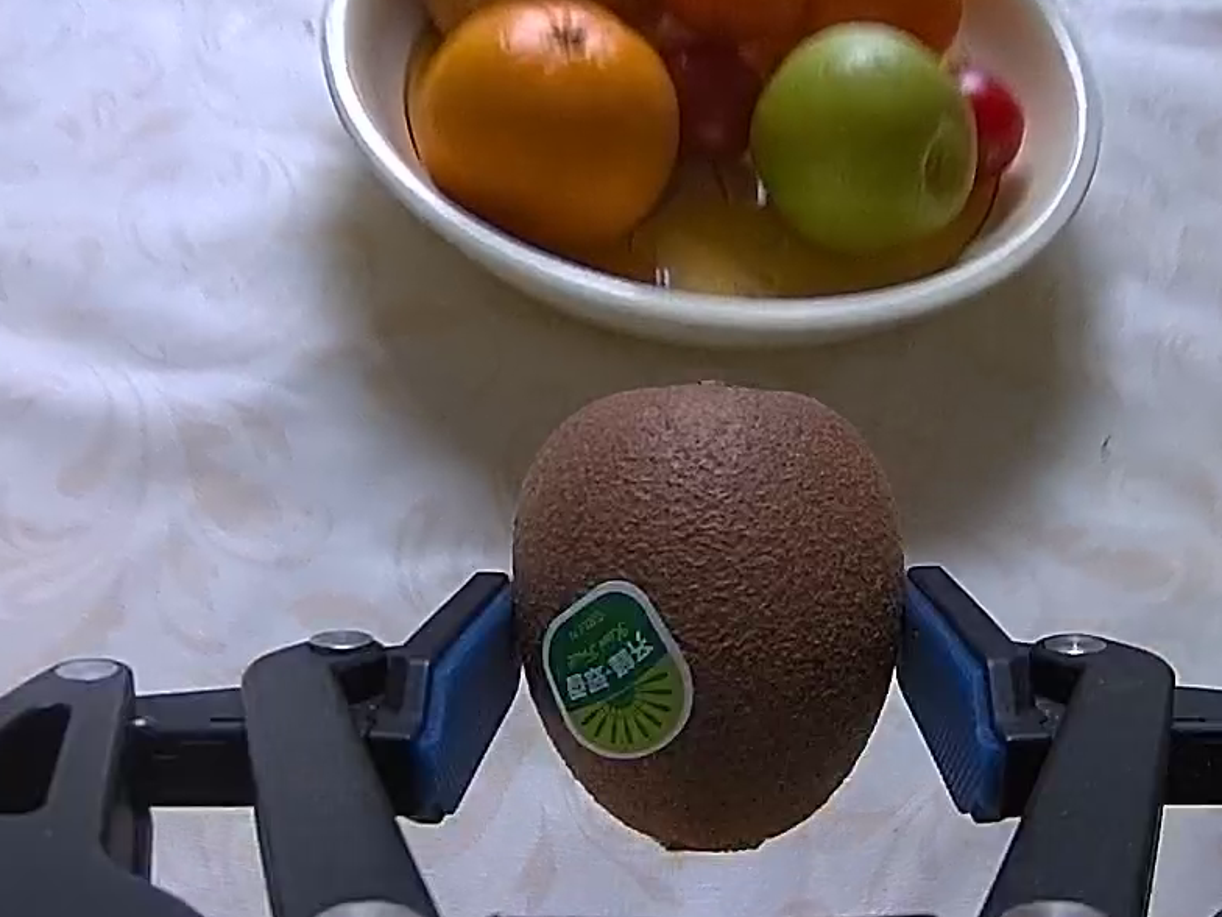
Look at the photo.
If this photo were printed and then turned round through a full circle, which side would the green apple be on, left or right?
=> right
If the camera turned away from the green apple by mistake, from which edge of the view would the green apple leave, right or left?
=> right
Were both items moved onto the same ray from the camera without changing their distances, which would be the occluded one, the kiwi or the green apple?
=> the green apple
